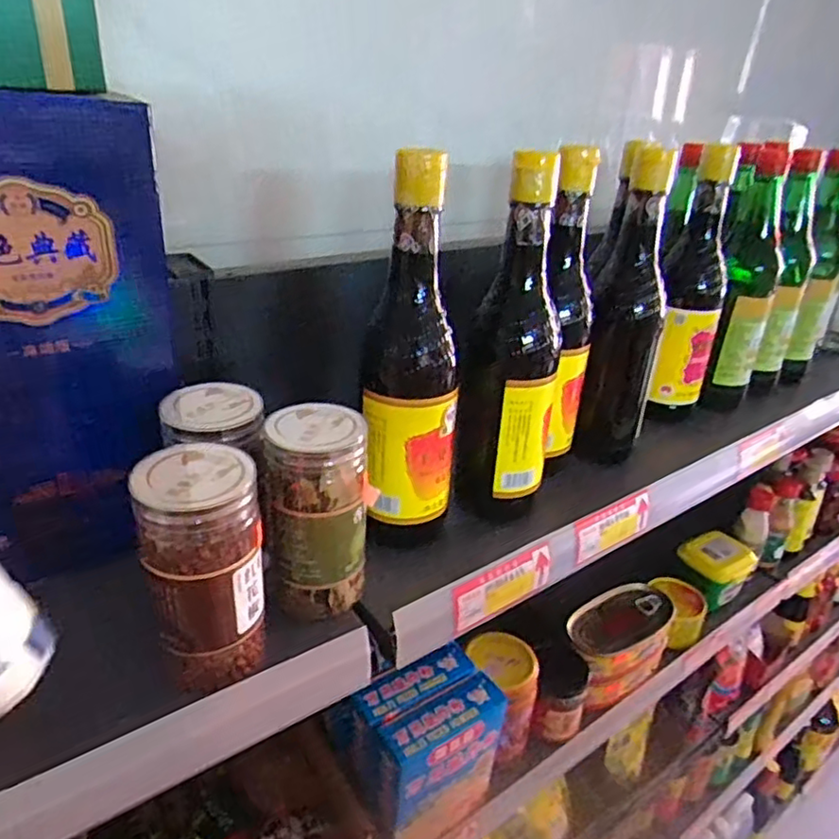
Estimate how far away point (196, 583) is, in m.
0.31
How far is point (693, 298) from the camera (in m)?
0.62
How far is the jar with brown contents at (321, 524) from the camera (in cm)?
38.9
